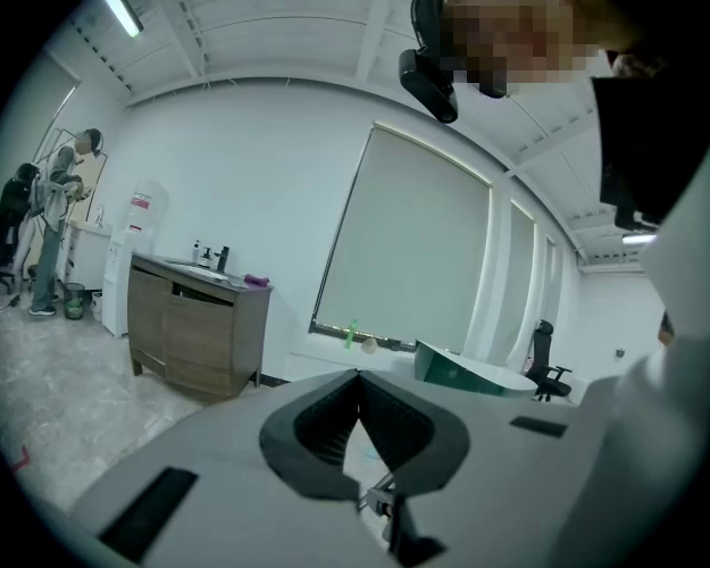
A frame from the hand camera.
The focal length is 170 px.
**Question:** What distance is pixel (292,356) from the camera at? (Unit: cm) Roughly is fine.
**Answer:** 117 centimeters

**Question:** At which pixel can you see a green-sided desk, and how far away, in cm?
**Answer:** (456,366), 73 centimeters

